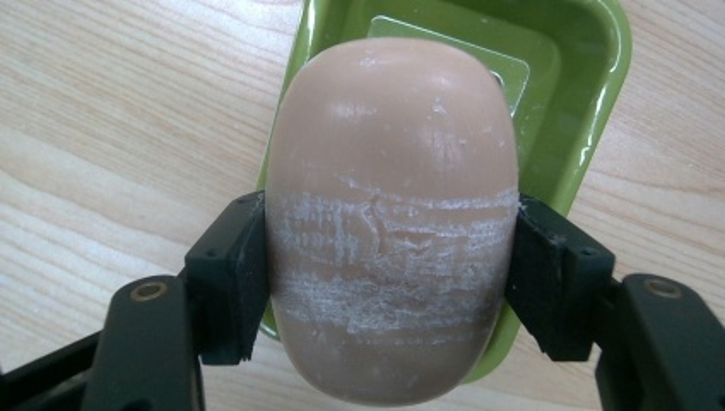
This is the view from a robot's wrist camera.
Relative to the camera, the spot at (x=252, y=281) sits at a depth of 2.9 inches.
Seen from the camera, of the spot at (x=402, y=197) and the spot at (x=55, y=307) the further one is the spot at (x=55, y=307).
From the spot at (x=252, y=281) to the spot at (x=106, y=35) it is 4.8 inches.
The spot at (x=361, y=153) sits 2.7 inches from the camera.
